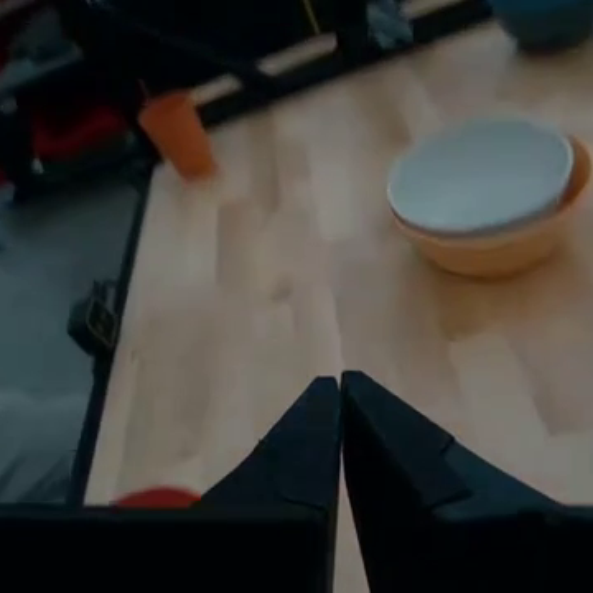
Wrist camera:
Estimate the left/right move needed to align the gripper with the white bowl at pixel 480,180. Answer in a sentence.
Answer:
The lateral offset of the white bowl at pixel 480,180 from the gripper fingertips is 16.2 cm to the right.
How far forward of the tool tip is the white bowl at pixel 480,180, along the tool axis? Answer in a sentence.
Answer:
In the gripper's forward direction, the gap from the tips to the white bowl at pixel 480,180 measures 38.8 cm.
